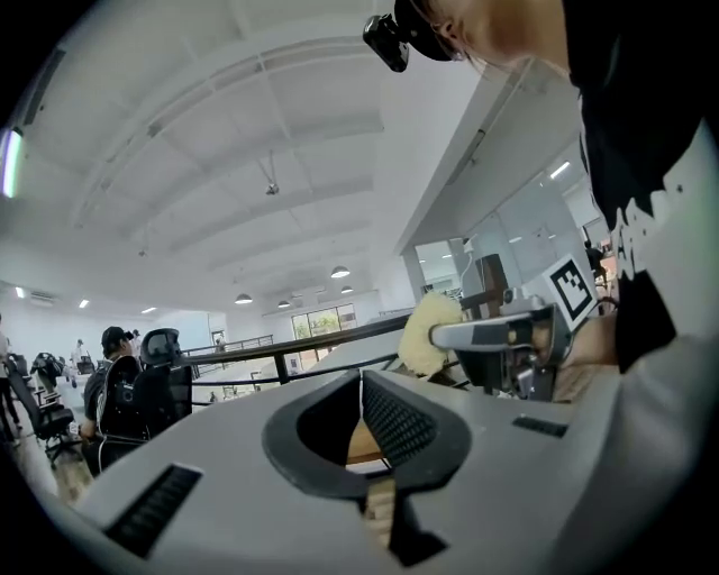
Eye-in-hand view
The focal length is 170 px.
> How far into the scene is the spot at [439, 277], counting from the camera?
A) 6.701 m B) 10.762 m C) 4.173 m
C
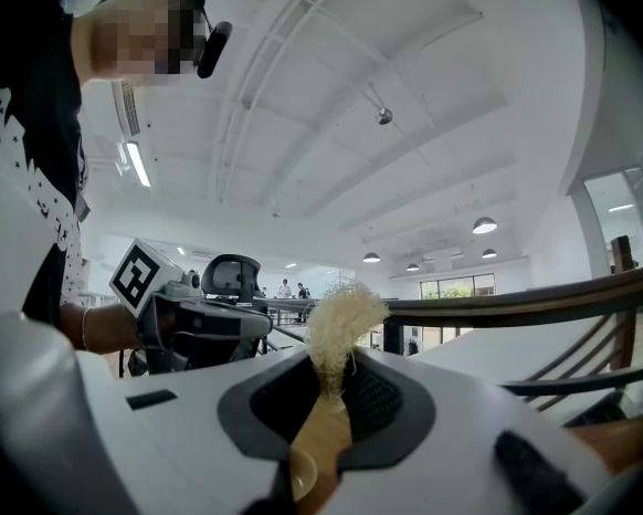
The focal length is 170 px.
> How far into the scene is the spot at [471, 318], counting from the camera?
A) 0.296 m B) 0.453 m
A
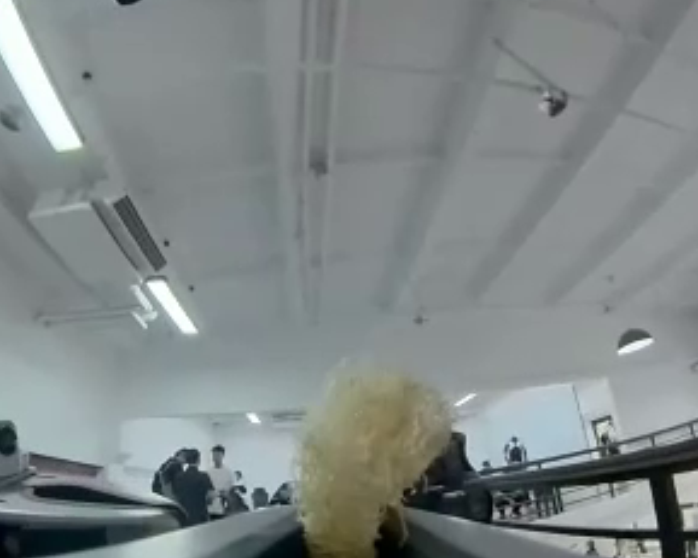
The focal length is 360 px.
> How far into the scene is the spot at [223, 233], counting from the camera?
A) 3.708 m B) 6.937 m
A
